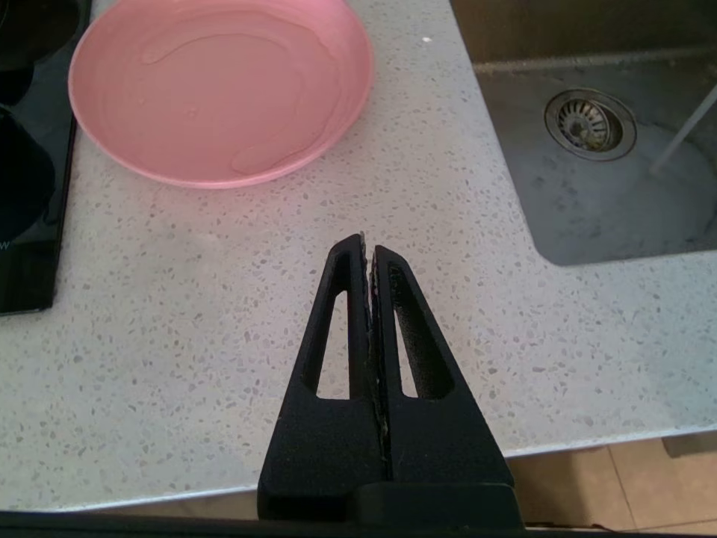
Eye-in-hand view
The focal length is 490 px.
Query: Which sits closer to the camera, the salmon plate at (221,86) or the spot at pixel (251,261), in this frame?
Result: The spot at pixel (251,261) is closest.
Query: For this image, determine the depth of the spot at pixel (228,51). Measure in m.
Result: It's 0.365 m away.
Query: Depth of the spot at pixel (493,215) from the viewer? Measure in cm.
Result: Its depth is about 32.4 cm.
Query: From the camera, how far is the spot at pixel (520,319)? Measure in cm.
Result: It's about 29.3 cm away.
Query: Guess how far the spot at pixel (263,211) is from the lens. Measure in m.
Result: It's about 0.311 m away.
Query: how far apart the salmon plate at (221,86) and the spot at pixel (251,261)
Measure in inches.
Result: Around 5.7 in.
